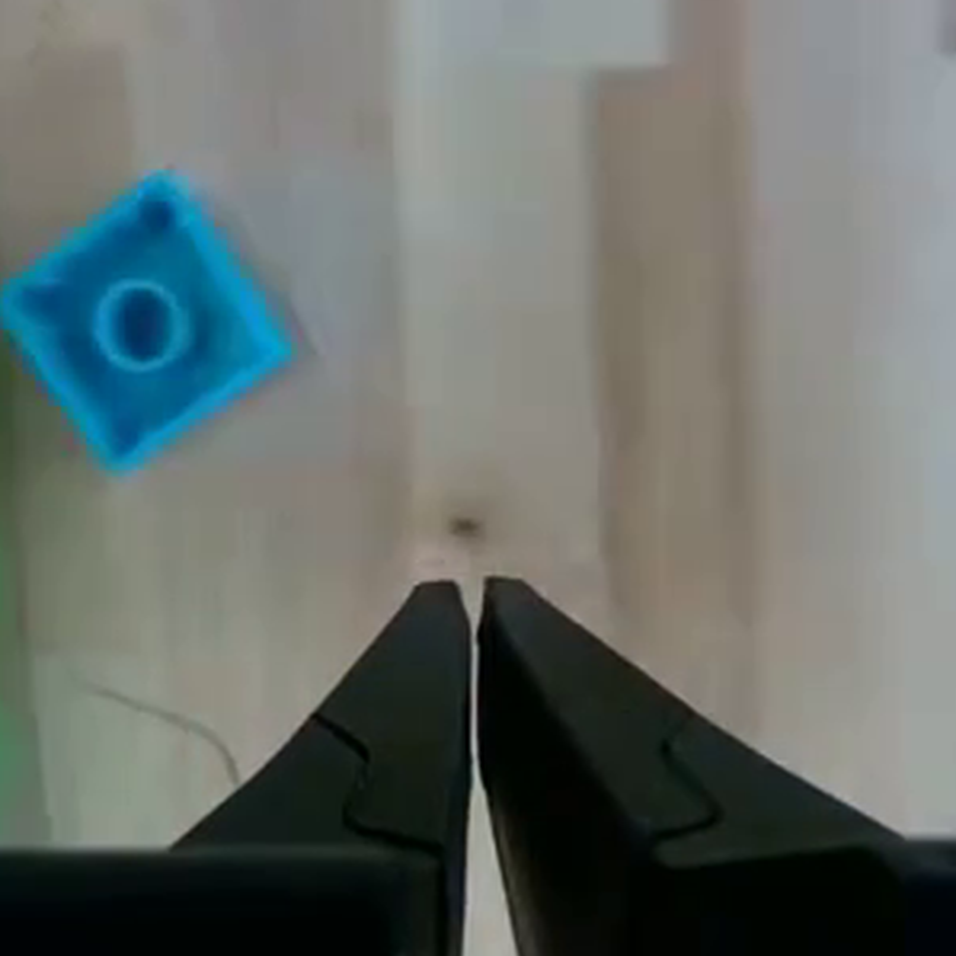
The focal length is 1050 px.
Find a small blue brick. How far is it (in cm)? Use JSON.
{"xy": [148, 330], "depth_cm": 15.5}
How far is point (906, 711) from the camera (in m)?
0.175
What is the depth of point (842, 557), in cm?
17.3
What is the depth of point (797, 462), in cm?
17.2
